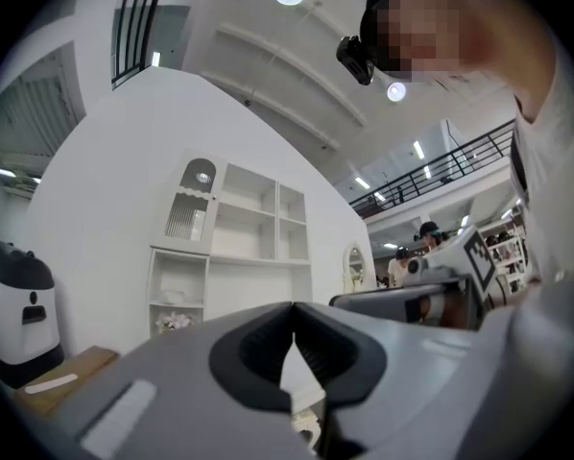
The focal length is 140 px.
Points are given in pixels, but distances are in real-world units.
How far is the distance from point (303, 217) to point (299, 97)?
4.687 m

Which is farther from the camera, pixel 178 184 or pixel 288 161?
pixel 288 161

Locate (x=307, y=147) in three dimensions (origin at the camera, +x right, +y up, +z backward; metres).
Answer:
(0.771, 3.117, -4.988)

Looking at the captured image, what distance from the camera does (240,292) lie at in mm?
944

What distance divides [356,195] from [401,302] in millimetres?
6679

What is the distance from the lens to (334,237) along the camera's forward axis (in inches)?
68.91

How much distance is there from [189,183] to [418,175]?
17.316 feet

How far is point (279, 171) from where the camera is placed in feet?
5.026

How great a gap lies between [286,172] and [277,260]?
3.612ft

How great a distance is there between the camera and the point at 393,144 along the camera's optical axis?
431.5cm

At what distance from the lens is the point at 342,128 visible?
4450 mm

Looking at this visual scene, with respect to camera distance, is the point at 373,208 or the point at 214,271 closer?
the point at 214,271

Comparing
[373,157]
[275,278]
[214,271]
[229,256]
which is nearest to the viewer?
[229,256]

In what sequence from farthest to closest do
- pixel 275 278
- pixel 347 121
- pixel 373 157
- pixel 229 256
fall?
1. pixel 373 157
2. pixel 347 121
3. pixel 275 278
4. pixel 229 256

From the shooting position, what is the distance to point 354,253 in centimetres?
194.5

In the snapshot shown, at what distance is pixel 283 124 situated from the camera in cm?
421.2

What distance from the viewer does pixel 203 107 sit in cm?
117.3

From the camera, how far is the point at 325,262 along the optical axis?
1.515 meters

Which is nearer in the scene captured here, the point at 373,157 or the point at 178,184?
the point at 178,184

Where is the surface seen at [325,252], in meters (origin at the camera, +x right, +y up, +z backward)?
(0.431, -0.246, -1.563)

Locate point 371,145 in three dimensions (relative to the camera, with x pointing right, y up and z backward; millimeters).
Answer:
(3222, 3229, -4580)

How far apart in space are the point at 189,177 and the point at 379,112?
5892 millimetres

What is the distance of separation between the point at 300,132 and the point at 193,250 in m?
5.352
